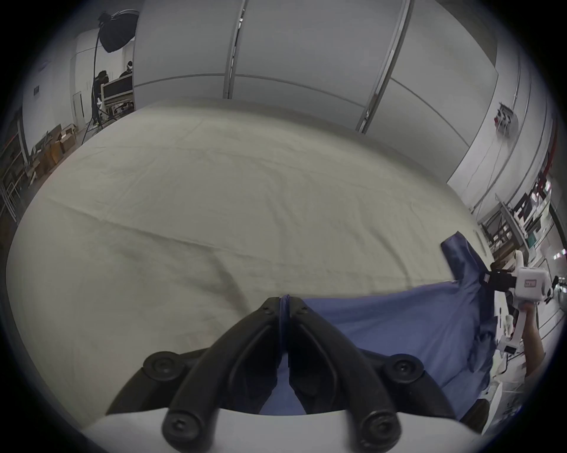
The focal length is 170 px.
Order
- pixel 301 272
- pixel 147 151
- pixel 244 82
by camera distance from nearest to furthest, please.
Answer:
pixel 301 272 < pixel 147 151 < pixel 244 82

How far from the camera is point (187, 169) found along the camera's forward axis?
24.2cm

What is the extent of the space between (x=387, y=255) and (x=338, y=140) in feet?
1.418

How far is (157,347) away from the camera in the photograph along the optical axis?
0.319 ft

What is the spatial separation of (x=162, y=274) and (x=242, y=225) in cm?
10.8

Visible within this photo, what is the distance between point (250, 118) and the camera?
0.457m

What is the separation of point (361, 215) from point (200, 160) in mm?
298

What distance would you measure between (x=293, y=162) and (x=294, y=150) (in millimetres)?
59

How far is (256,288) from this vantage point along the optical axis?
15.8 cm

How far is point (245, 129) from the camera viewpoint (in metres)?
0.384

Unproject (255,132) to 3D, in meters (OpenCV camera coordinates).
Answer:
(-0.071, -0.240, 0.380)

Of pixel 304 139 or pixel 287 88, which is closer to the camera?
pixel 304 139

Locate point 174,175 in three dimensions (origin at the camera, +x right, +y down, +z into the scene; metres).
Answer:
(-0.176, -0.083, 0.226)

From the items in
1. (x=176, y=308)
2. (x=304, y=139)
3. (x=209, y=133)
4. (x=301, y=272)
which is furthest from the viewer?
(x=304, y=139)

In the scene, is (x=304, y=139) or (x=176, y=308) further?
(x=304, y=139)

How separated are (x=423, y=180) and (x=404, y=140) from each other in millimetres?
769

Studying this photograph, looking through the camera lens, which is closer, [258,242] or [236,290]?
[236,290]

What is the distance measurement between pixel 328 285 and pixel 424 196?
20.41 inches

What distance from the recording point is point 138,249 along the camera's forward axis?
5.72 inches

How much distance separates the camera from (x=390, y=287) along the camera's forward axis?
190 mm

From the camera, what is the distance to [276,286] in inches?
6.47

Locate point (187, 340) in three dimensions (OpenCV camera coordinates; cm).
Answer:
(-8.6, 10.2, 11.2)

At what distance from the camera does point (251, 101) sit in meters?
0.955
